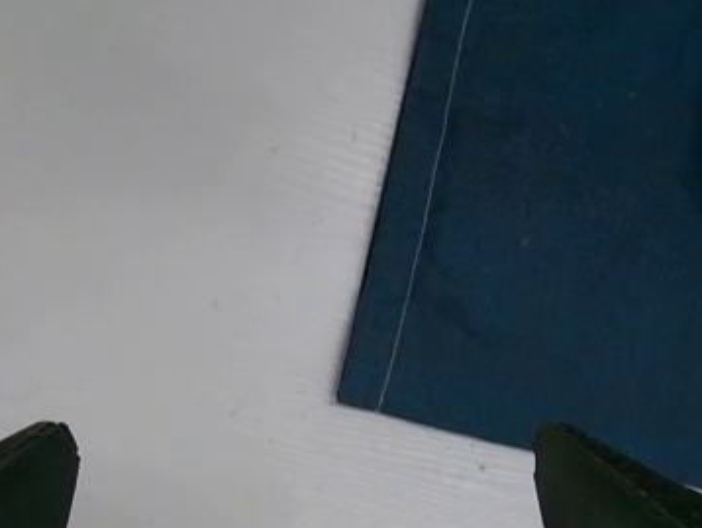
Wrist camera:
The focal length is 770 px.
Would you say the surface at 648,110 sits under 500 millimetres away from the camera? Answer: yes
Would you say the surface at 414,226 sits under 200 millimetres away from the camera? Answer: no
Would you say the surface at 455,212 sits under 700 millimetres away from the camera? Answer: yes
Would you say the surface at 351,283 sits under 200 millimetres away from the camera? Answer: no
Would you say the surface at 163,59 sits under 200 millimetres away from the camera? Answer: no
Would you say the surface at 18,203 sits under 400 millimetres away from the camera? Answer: yes
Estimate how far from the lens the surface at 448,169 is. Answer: about 335 millimetres
